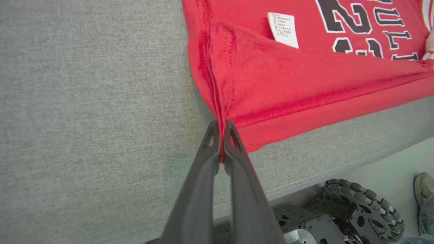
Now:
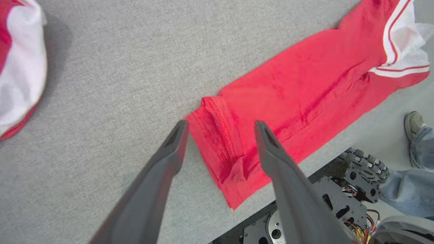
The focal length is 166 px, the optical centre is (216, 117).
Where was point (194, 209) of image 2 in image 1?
[142, 150]
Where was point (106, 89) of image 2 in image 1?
out of view
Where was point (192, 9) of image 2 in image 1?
out of view
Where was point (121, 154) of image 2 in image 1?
[65, 17]
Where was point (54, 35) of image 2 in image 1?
out of view
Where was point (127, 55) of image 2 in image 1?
out of view
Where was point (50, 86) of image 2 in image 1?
out of view
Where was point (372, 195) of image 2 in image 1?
out of view
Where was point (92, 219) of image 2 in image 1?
out of view
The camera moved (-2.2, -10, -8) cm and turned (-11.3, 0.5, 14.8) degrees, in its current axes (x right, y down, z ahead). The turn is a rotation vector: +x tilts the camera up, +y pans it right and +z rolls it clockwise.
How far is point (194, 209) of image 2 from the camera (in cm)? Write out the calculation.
In image 1: (142, 150)
Lens distortion: small
Without the rotation = (142, 150) rotated by (11.3, -0.5, -14.8) degrees = (149, 135)
Shift in y = 135 - 209 = -74 px
Pixels from centre = 135 - 117 = 18 px
Depth = (focal length · move down - pixels from centre · move ahead) / shift = (166 · (-10) - 18 · (-8)) / (-74) = (-1660 - (-144)) / (-74) = -1516 / (-74) = 20.5 cm
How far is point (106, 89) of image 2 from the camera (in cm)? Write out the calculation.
In image 1: out of view, so can't triangulate
Estimated depth ≈ 17.3 cm
